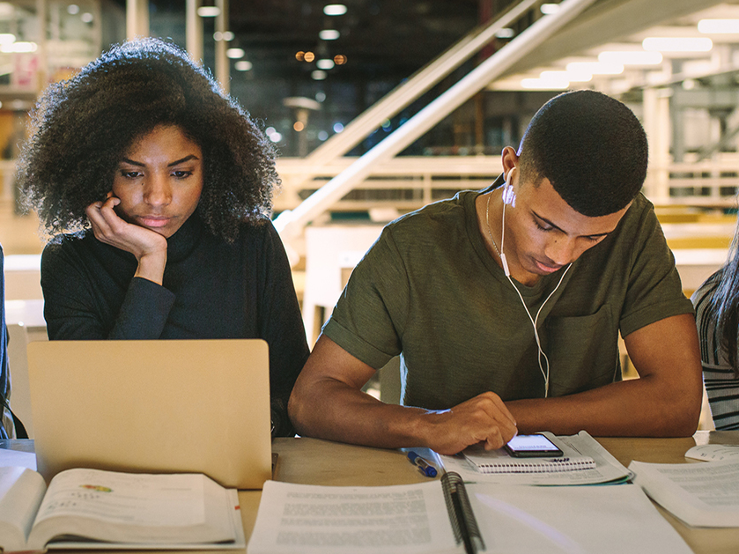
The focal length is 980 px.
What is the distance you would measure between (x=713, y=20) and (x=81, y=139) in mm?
7670

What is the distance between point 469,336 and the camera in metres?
1.75

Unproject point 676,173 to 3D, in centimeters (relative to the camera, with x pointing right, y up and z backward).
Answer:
(374, 125, -1231)

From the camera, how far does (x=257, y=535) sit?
106 centimetres

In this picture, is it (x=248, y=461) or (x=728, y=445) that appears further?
(x=728, y=445)

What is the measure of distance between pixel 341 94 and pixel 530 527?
48.0 feet

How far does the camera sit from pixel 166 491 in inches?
46.7

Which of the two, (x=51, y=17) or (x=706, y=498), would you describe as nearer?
(x=706, y=498)

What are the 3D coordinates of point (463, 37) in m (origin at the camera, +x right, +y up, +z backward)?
(1.45, 3.72, -15.47)

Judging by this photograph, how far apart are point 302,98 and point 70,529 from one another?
1475 cm

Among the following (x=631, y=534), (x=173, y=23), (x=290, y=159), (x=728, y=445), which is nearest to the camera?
(x=631, y=534)

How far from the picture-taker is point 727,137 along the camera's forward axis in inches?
478

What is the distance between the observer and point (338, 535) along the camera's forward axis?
107cm

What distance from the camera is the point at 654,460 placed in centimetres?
144

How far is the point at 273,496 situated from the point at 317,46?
1498cm

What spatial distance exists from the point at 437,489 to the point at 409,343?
55 centimetres

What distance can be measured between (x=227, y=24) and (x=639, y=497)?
14.8 m

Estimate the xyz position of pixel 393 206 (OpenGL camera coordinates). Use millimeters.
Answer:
(203, 624, -8759)

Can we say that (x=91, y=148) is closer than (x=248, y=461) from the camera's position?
No

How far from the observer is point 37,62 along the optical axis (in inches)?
588

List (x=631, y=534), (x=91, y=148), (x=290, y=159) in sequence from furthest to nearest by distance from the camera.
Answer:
(x=290, y=159)
(x=91, y=148)
(x=631, y=534)

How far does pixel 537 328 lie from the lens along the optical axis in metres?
1.76

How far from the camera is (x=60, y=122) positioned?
184 centimetres
